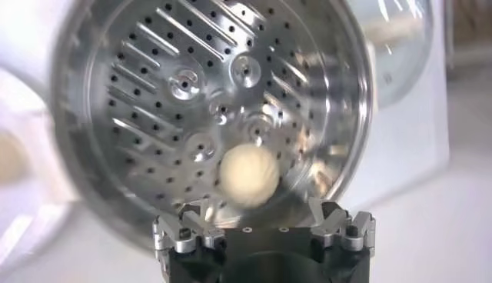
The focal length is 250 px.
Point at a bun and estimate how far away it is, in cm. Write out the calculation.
Location: (247, 176)
Edge pixels: (246, 206), (252, 144)
Size in the image = √((252 − 246)² + (206 − 144)²) = 62 px
Real size ≈ 7.3 cm
Distance from the camera = focal length × real size ÷ size in the image = 250 × 7.3 ÷ 62 = 29.4 cm
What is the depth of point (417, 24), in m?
0.45
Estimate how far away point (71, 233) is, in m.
0.40
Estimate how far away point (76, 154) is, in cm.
20.7
